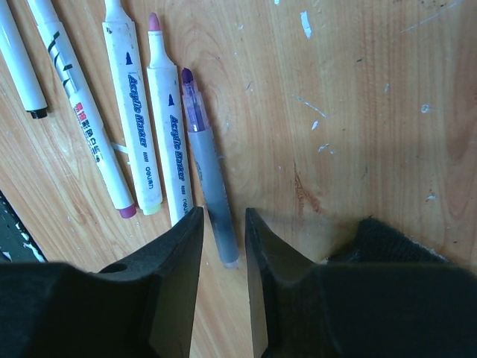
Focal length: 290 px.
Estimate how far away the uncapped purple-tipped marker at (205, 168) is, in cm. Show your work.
Real size ≈ 1.1 cm
Endpoints: (197, 170), (219, 165)
Size in pixels = √((219 − 197)² + (170 − 165)²) = 23 px
Depth = focal length × real size ÷ size in pixels = 290 × 1.1 ÷ 23 = 13.9 cm
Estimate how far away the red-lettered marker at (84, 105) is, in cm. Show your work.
Real size ≈ 1.0 cm
Endpoints: (74, 110), (95, 101)
Size in pixels = √((95 − 74)² + (110 − 101)²) = 23 px
Depth = focal length × real size ÷ size in pixels = 290 × 1.0 ÷ 23 = 12.6 cm
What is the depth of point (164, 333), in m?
0.069
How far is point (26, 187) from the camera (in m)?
0.188
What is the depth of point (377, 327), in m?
0.030
